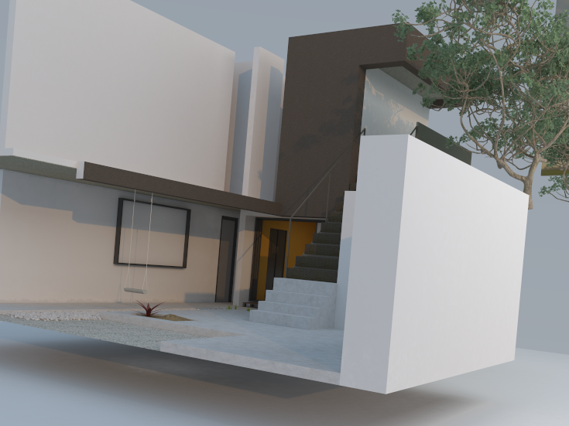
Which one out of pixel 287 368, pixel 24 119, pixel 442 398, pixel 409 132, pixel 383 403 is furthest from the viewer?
pixel 409 132

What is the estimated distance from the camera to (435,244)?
22.5 ft

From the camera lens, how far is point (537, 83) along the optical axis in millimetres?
10749

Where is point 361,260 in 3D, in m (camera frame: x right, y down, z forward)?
(0.72, 0.45, 6.33)

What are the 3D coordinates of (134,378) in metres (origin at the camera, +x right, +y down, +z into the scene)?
(-2.05, 2.26, 9.25)

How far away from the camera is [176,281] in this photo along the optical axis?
581 inches

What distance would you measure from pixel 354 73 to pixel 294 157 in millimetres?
2084

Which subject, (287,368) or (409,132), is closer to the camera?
(287,368)

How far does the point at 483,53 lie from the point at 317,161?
4151mm

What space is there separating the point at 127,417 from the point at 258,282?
8.84 meters

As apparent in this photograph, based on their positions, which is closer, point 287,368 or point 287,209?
point 287,368

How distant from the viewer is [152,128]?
1408 centimetres

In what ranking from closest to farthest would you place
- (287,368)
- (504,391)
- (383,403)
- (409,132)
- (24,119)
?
(287,368) → (383,403) → (504,391) → (24,119) → (409,132)

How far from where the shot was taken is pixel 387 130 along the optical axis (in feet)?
48.9

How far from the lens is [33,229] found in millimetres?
11843

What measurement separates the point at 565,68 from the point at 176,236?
8215 millimetres

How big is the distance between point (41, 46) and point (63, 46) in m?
0.46

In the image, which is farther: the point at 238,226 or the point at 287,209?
the point at 238,226

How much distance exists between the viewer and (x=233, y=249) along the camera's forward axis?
16.4 m

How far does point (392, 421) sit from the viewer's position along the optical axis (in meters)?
7.77

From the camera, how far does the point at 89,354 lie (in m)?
11.0

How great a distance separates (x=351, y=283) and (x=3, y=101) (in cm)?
773

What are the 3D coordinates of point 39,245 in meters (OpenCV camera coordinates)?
(-4.22, 0.57, 11.93)
